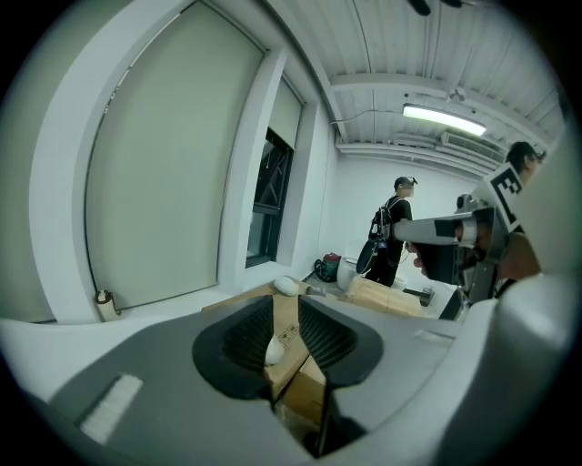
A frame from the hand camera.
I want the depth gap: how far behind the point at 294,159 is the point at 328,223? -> That's about 49.1 inches.
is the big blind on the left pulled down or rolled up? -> it's pulled down.
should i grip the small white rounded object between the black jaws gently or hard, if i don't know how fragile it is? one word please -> gently
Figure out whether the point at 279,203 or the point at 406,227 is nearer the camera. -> It looks like the point at 406,227 is nearer.
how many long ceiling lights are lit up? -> just one
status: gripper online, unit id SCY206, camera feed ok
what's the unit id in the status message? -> it's SCY206
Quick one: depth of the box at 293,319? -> It's roughly 25.3 inches from the lens.
